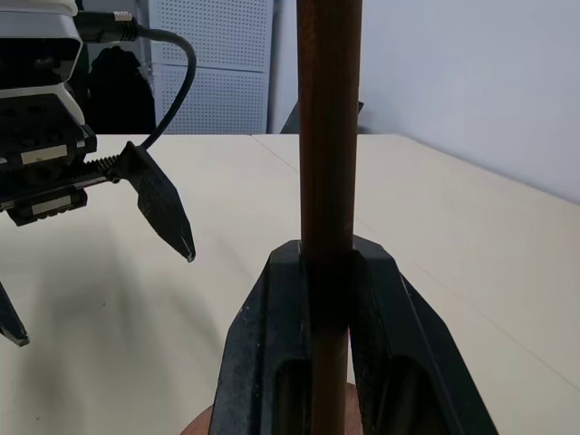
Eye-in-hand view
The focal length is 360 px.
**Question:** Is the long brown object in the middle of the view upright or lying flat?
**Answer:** Upright

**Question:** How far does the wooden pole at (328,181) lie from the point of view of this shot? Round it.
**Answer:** 7 cm

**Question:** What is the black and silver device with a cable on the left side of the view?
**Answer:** It is part of another robot arm, with a gripper.

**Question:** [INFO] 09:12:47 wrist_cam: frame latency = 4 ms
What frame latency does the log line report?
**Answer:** 4 ms

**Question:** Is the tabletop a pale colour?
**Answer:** Yes, it is pale

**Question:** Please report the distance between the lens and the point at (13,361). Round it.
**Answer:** 20 cm

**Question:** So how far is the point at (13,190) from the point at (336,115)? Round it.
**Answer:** 16 cm

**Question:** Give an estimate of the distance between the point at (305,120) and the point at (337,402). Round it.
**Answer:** 8 cm

